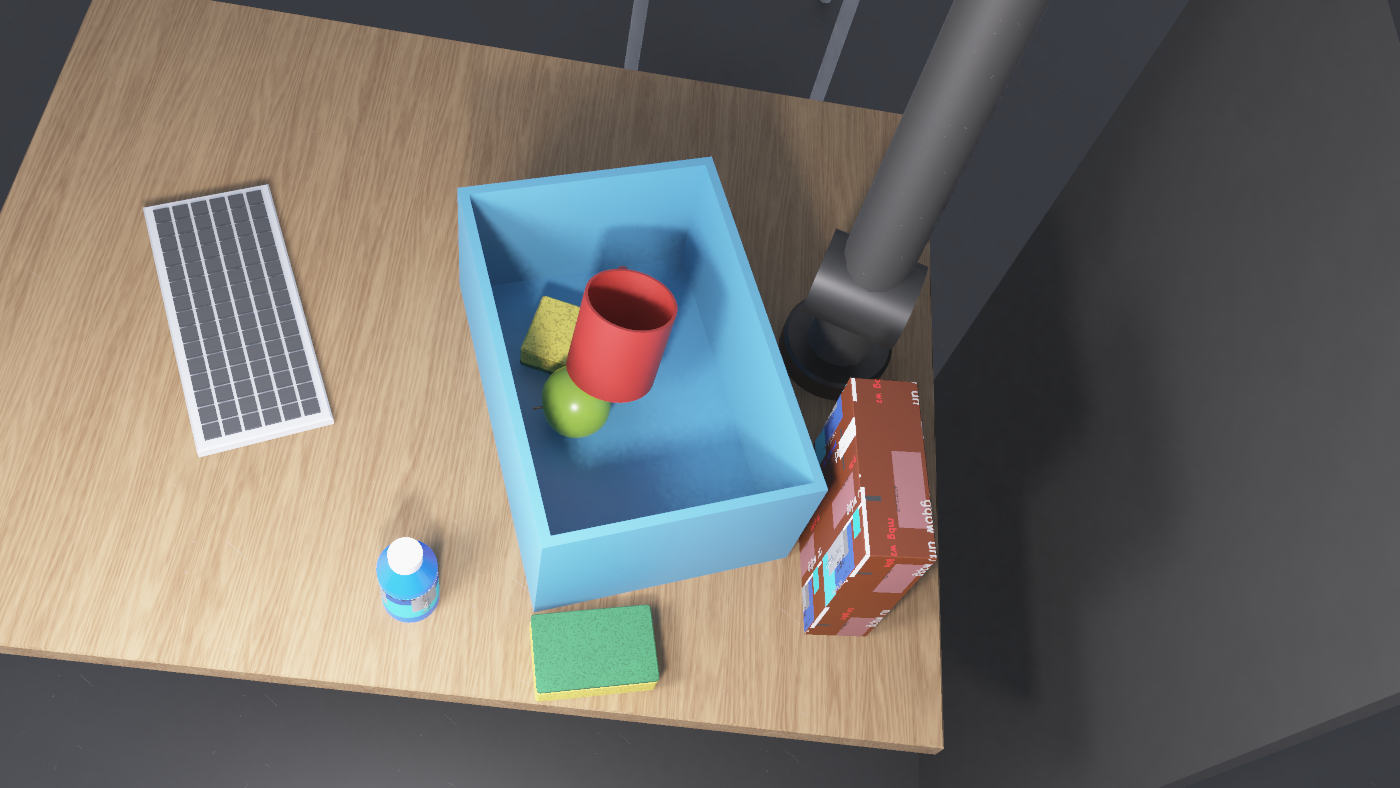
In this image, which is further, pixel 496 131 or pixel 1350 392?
pixel 496 131

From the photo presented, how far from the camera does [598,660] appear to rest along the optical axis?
112.5 centimetres

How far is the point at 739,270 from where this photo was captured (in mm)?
1200

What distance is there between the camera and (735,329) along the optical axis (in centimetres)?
124.5

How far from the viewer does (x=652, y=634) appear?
3.757 feet

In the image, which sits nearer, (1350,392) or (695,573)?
(1350,392)

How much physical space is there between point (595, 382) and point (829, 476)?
24.3cm

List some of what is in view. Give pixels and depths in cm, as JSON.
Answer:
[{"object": "bottle", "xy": [408, 580], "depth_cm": 107.5}, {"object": "box", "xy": [867, 510], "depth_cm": 103.6}]

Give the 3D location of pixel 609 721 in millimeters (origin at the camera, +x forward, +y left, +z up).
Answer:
(1905, 141, -510)

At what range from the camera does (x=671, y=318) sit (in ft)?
3.824

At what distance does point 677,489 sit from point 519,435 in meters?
0.236

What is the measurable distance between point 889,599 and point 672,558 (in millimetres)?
203

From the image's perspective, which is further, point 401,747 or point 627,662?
point 401,747

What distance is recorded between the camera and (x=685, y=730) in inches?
75.48

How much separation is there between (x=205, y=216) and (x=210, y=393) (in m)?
0.215

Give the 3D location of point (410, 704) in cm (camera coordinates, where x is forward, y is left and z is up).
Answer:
(187.0, 44.2, -47.4)

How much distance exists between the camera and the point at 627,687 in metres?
1.132

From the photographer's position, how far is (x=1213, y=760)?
44.27 inches
